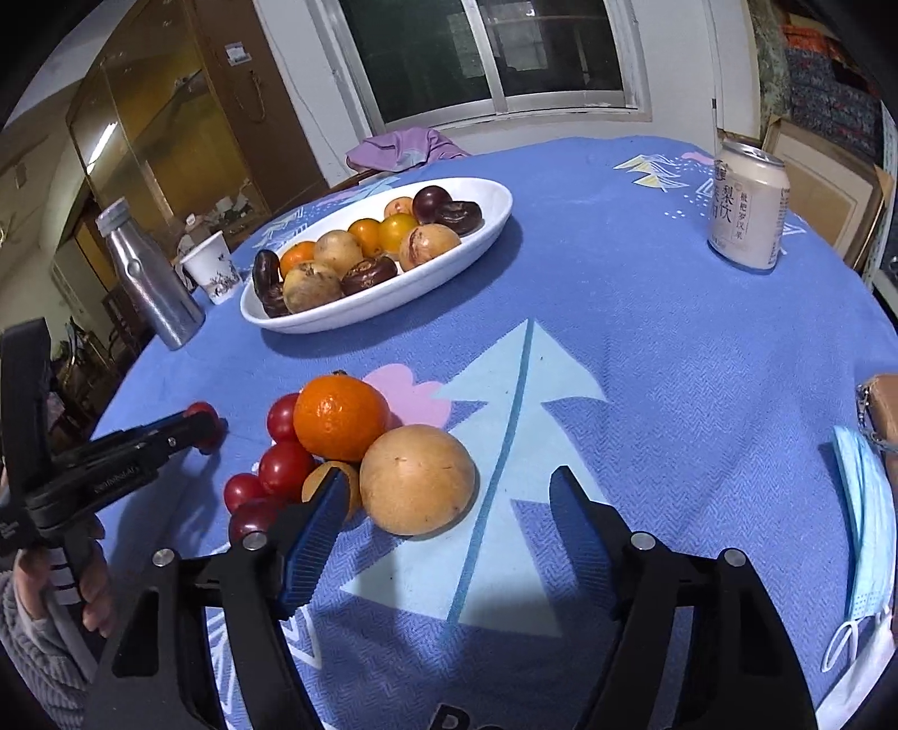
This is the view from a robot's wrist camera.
**Question:** The tan round fruit near <416, 477> — how wide is it in reality (centimeters)? Reply in plain English.
**Answer:** The width of the tan round fruit near <416, 477> is 4.4 centimeters.

**Question:** Okay, the white plate versus the tan round fruit near <416, 477>: which one's closer to the camera? Reply in plain English.
**Answer:** Comparing the white plate with the tan round fruit near <416, 477>, the nearer to the camera is the tan round fruit.

**Question:** If you stretched a string from the tan round fruit near <416, 477> straight to the white plate near <494, 199>, how long would it be (centimeters)? Reply in plain English.
**Answer:** From the tan round fruit near <416, 477> to the white plate near <494, 199> it is 25.1 centimeters.

